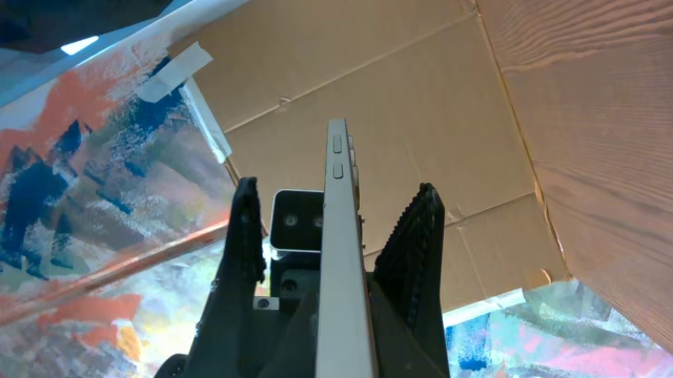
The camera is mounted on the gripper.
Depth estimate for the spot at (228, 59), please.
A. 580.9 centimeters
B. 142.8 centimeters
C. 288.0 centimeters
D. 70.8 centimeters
D

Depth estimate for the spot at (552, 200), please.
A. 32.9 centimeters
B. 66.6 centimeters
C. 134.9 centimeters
B

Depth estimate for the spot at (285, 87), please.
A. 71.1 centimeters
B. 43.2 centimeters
A

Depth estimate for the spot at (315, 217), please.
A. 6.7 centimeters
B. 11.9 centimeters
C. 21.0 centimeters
C

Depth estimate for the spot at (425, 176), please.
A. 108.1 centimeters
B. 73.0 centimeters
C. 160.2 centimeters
B

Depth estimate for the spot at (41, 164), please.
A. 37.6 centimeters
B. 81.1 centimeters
B

